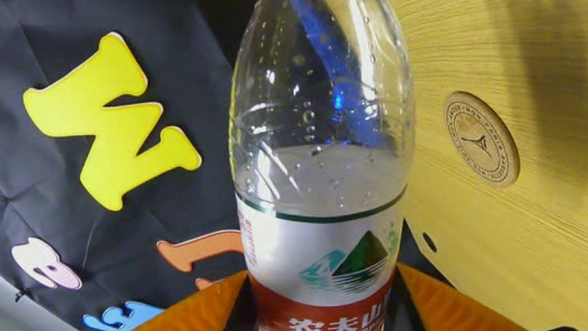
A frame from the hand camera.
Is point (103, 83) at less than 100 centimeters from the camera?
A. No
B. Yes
B

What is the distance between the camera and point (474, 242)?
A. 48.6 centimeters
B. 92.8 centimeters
A

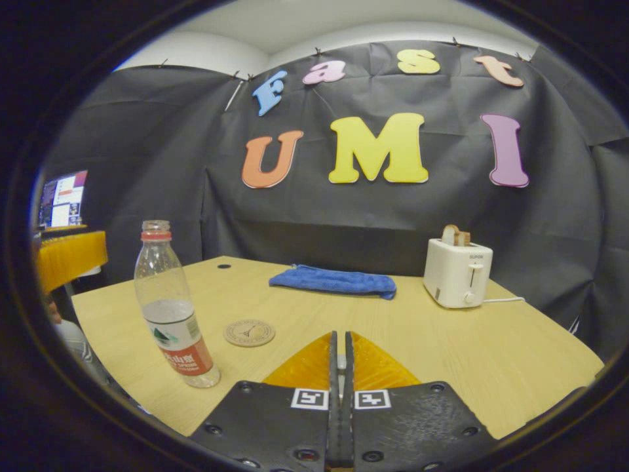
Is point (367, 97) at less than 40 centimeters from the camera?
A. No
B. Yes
A

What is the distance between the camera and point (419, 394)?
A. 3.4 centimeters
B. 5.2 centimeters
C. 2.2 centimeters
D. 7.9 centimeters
B

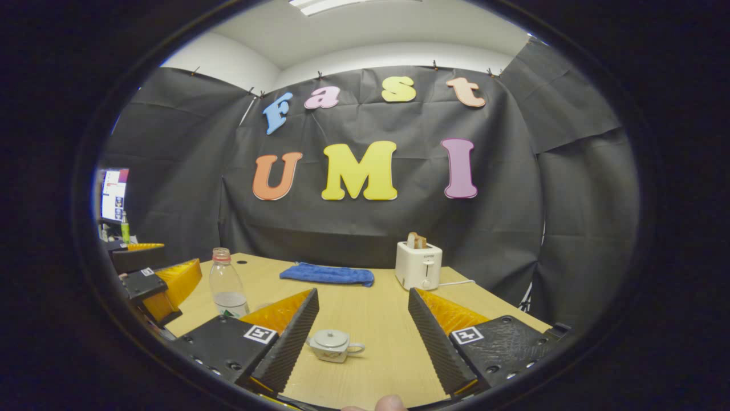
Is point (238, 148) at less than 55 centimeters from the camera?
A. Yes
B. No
B

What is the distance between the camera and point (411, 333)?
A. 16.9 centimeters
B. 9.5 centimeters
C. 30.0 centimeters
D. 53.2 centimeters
C

